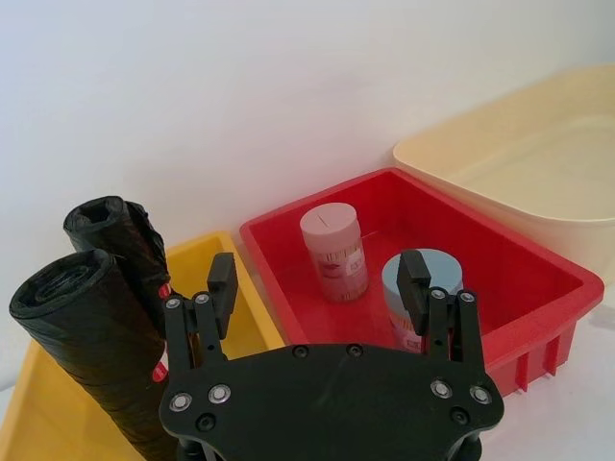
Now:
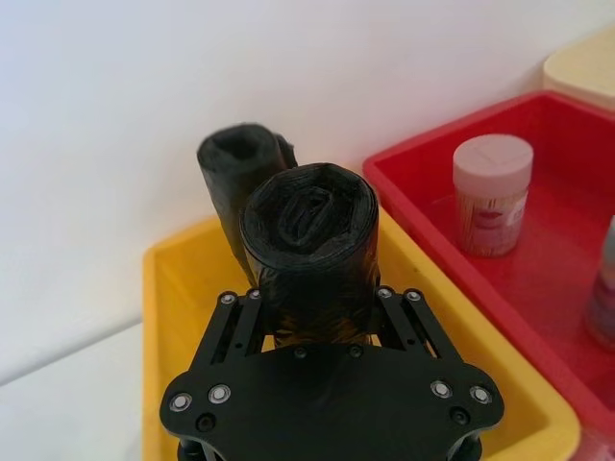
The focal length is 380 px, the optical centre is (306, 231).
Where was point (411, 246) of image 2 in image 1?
[252, 291]
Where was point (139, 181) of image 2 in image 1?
[39, 242]
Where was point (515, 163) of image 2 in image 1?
[342, 224]
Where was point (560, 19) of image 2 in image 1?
[409, 114]
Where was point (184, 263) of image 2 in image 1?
hidden
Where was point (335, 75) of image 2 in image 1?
[215, 157]
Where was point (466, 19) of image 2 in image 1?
[326, 114]
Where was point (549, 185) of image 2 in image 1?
[401, 243]
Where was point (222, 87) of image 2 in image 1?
[114, 167]
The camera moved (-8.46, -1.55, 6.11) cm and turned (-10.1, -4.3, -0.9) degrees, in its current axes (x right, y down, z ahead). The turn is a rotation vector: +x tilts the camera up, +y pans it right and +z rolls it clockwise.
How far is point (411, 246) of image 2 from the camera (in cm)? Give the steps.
In image 1: (252, 291)
Lens distortion: small
With the camera's turn undone = (252, 291) rotated by (10.1, 4.3, 0.9) degrees = (281, 223)
Parallax in x = 281 − 411 = -130 px
Pixels from centre = 281 − 306 = -25 px
Depth = (focal length × move right − pixels from centre × move ahead) ÷ parallax = (380 × (-8.46) − (-25) × 6.11) ÷ (-130) = (-3214.8 − (-152.75)) ÷ (-130) = -3062.05 ÷ (-130) = 23.6 cm
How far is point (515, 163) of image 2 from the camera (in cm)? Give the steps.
In image 1: (342, 224)
Lens distortion: small
With the camera's turn undone = (342, 224) rotated by (10.1, 4.3, 0.9) degrees = (373, 156)
Parallax in x = 373 − 515 = -142 px
Pixels from centre = 373 − 306 = 67 px
Depth = (focal length × move right − pixels from centre × move ahead) ÷ parallax = (380 × (-8.46) − 67 × 6.11) ÷ (-142) = (-3214.8 − 409.37) ÷ (-142) = -3624.17 ÷ (-142) = 25.5 cm
